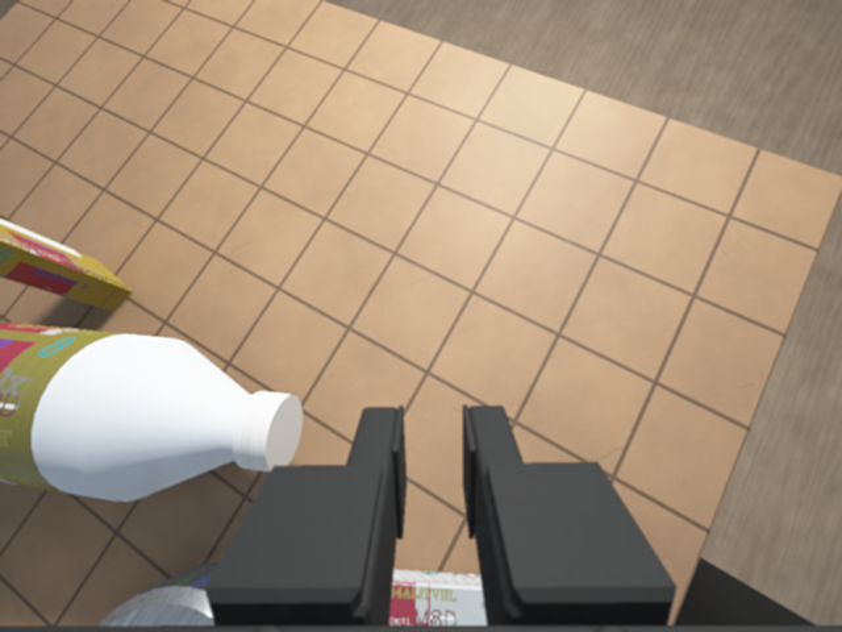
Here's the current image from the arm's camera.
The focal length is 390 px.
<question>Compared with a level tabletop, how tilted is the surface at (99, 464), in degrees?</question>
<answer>41°.</answer>
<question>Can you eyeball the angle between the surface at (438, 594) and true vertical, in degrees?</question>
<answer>89°.</answer>
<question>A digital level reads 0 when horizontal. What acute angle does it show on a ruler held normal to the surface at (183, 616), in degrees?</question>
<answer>90°.</answer>
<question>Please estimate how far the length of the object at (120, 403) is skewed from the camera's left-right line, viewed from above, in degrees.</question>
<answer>7°.</answer>
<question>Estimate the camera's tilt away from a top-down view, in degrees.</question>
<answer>16°.</answer>
